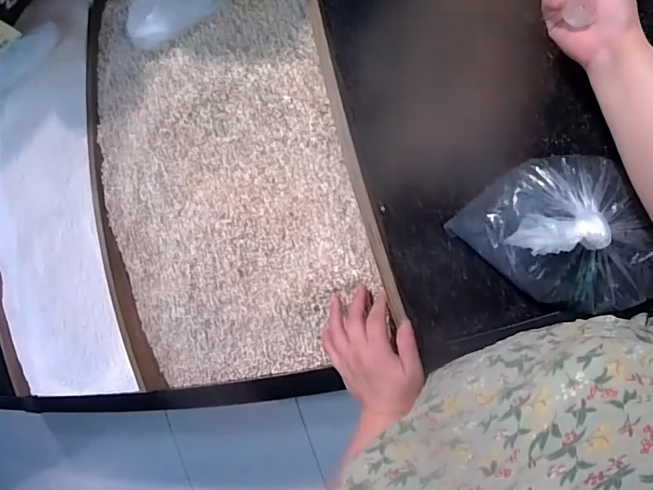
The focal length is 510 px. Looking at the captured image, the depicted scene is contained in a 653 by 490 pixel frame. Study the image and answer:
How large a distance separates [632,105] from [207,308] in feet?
1.796

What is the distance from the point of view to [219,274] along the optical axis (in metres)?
0.636

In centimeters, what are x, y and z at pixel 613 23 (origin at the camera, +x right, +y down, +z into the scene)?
(22.8, -17.6, 33.6)

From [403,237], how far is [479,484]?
0.326m

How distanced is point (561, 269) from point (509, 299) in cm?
7.2

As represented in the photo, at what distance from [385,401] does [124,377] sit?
1.460 ft

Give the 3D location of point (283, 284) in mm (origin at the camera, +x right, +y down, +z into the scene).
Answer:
(-54, 49, 625)

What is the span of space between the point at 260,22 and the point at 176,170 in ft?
0.728

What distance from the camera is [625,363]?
0.267 m

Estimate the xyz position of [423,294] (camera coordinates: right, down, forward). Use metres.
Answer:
(0.104, 0.054, 0.548)

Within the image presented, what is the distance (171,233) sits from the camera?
671 mm

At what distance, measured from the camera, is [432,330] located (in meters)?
0.553

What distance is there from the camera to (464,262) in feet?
1.697

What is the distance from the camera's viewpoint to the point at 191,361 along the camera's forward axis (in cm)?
72.2

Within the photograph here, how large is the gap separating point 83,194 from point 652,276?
780mm

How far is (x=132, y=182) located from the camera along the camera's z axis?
2.255 feet

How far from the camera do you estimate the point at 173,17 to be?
60.9 centimetres

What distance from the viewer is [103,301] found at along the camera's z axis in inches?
29.62
